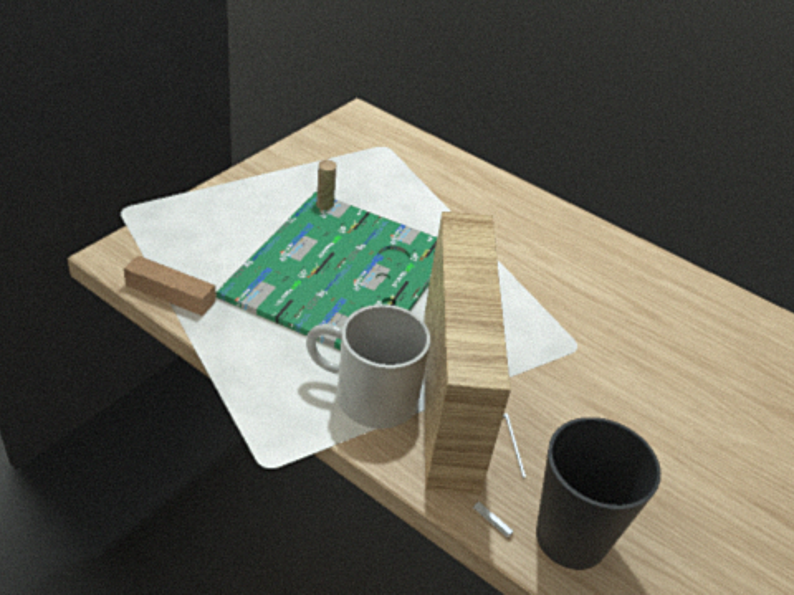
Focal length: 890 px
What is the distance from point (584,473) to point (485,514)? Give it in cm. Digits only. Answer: 9.3
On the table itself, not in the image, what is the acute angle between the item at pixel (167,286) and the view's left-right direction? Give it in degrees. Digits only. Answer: 23
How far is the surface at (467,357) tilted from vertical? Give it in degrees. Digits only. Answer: 90
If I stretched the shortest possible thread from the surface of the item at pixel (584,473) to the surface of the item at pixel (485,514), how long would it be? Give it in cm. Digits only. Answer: 2.0
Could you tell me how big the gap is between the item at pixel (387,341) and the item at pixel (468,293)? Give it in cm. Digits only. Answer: 0.5
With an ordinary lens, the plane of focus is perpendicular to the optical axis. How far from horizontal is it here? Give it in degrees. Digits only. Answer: 48
